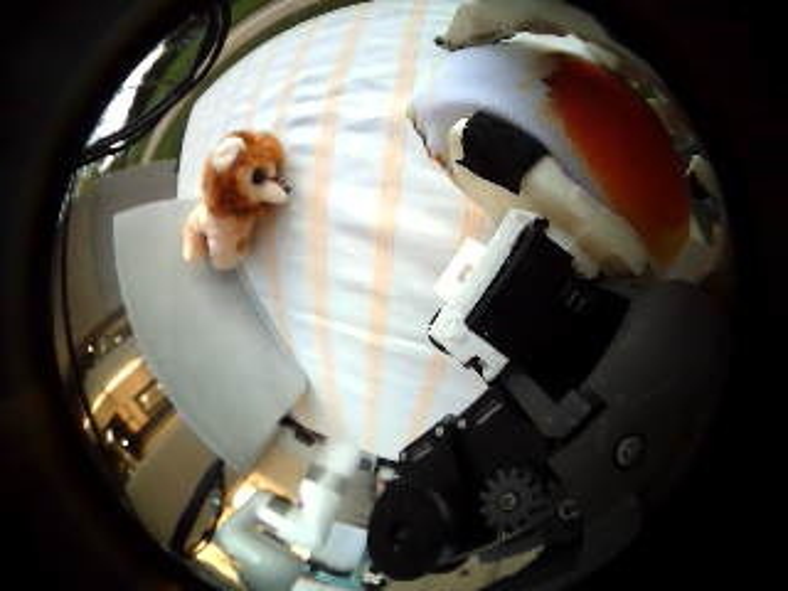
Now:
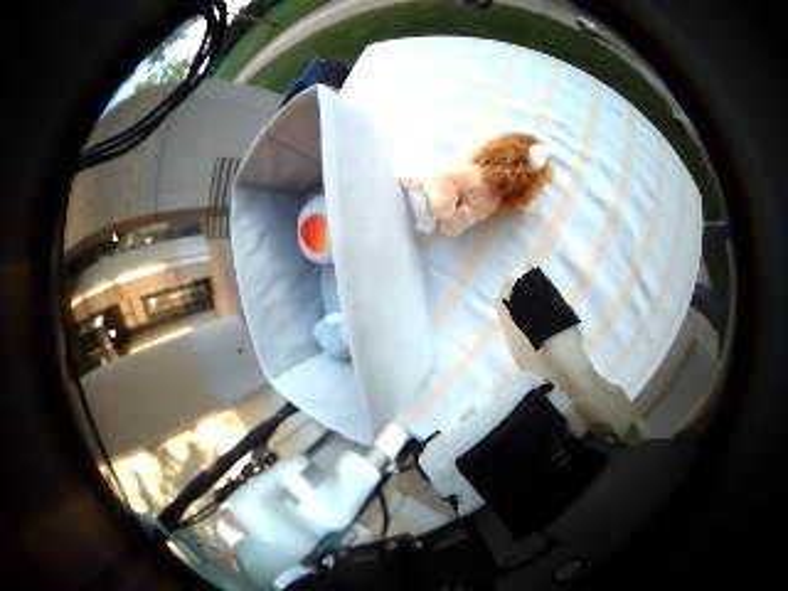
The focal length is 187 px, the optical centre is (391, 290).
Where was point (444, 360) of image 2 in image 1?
[314, 376]
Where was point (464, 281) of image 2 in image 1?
[278, 296]
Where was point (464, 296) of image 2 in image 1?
[286, 311]
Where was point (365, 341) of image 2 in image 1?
[178, 384]
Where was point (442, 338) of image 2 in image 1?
[298, 356]
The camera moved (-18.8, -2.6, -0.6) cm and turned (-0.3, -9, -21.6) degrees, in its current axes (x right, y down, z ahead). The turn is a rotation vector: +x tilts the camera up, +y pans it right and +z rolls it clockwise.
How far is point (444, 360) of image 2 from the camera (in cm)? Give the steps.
Match in image 1: (314, 376)
Lens distortion: too large to triangulate
Estimated depth ≈ 26.7 cm
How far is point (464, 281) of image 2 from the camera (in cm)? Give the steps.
Match in image 1: (278, 296)
Lens distortion: too large to triangulate
Estimated depth ≈ 23.0 cm
